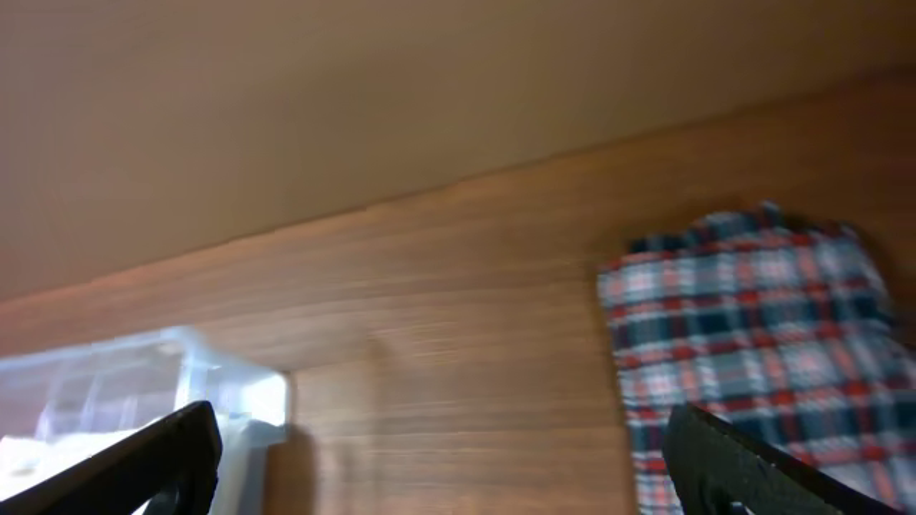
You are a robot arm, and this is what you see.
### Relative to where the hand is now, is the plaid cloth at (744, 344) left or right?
right

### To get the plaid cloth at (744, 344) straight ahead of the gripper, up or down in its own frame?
down

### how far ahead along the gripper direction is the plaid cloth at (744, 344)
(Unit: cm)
18.1

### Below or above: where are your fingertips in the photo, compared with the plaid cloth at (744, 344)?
below

